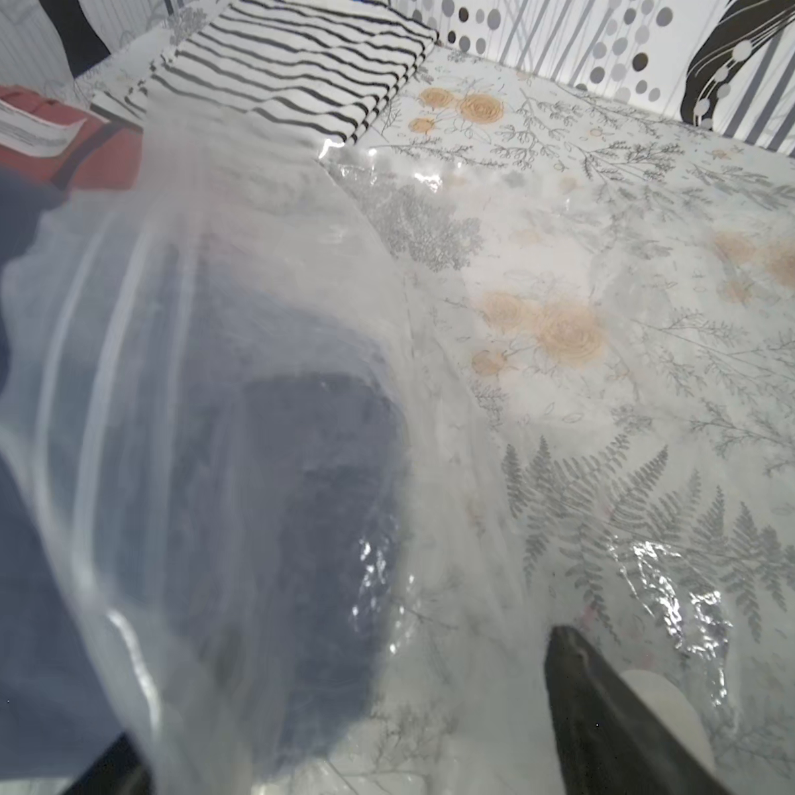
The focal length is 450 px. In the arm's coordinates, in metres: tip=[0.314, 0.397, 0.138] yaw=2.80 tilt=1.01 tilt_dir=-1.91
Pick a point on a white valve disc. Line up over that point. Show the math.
White valve disc: pixel (660, 695)
Where the gripper would land: (399, 670)
Error right in the image ≈ 0.113 m
Error up in the image ≈ -0.009 m
Image right, in the arm's axes = (cos(yaw), sin(yaw)) = (cos(2.80), sin(2.80)) = (-0.942, 0.335)
Image up, in the arm's axes = (-sin(yaw), cos(yaw)) = (-0.335, -0.942)
Move = error right * image right + error up * image up = 0.113 * (-0.942, 0.335) + (-0.009) * (-0.335, -0.942) = (-0.103, 0.046) m
Goal = tip + move = (0.314, 0.397) + (-0.103, 0.046) = (0.211, 0.443) m
Length of the move = sqrt((-0.103)^2 + 0.046^2) = 0.113 m
Already lined up (within 0.02 m)? 0.113 >= 0.02, so no
